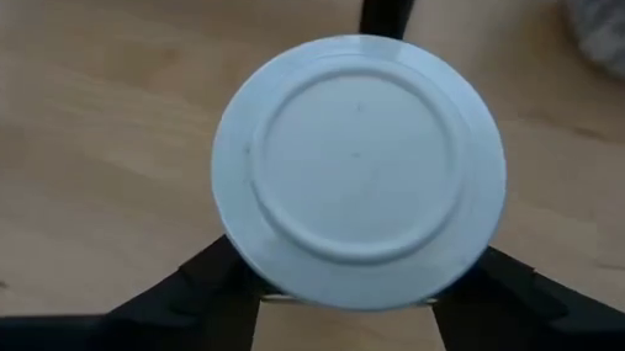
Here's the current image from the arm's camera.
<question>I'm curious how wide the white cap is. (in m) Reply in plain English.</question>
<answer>0.051 metres wide.</answer>
